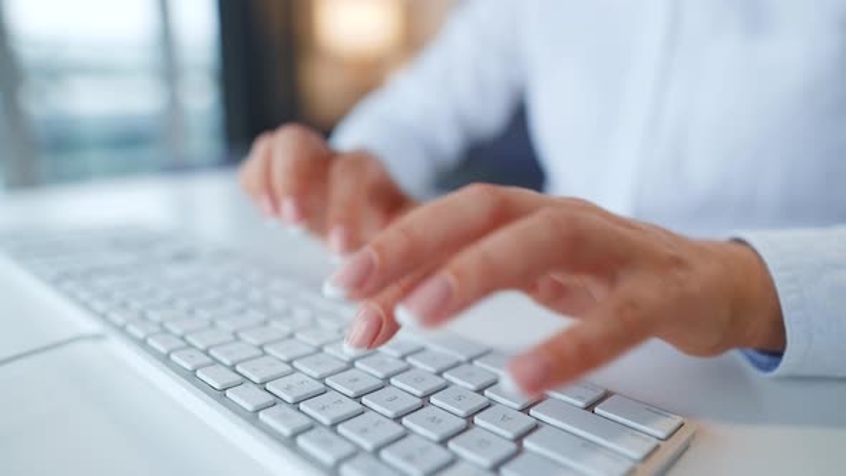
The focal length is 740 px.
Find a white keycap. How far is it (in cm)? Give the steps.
Position in the image: (594, 427)
Opposite edges: (534, 407), (653, 449)
Span in pixels = sqrt((653 - 534)^2 + (449 - 407)^2) = 126 px
Physical span ≈ 2.7 cm
Depth = focal length * physical span / span in pixels = 740 * 2.7 / 126 = 15.9 cm
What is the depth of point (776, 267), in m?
0.197
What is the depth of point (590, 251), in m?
0.167
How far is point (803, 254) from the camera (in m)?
0.199
